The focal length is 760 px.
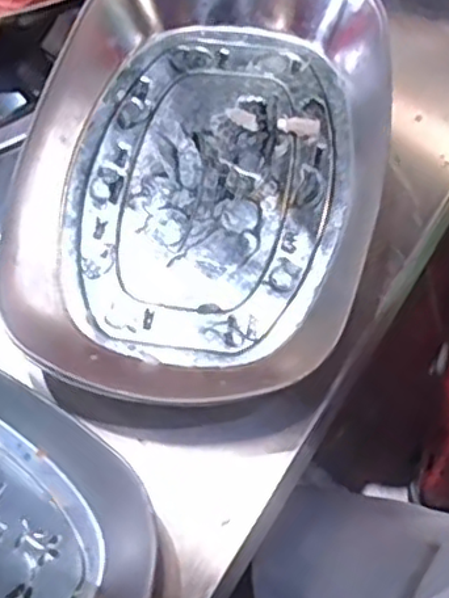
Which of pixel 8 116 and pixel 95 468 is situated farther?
pixel 8 116

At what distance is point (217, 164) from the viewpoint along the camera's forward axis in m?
0.380

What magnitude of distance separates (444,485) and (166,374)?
0.970m

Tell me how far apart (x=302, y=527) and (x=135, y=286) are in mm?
296

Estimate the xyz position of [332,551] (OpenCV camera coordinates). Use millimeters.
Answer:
(81, 188, 547)

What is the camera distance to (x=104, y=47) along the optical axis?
38.0 cm

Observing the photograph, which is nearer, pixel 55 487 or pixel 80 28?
pixel 55 487

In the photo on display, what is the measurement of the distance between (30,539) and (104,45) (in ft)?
0.763

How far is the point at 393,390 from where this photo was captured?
3.513ft

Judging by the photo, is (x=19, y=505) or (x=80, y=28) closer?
(x=19, y=505)

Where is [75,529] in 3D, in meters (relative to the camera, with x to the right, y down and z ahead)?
(-0.061, 0.093, 0.300)

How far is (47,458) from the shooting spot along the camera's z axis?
313 millimetres

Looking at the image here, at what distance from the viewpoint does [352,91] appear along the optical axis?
388 mm

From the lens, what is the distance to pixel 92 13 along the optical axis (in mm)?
374

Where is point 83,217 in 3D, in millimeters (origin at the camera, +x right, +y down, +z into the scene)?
(-67, -38, 368)

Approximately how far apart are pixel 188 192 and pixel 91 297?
2.79 inches

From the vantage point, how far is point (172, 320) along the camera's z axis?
13.36 inches

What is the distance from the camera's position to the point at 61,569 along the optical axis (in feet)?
0.963

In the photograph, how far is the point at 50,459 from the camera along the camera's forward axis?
1.026 feet

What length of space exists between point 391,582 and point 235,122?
1.105 ft

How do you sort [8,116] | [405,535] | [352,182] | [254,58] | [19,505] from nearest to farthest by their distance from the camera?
[19,505]
[352,182]
[254,58]
[8,116]
[405,535]

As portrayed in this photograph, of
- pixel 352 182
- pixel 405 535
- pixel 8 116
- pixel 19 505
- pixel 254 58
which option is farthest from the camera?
pixel 405 535

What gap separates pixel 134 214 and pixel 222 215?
4.2cm
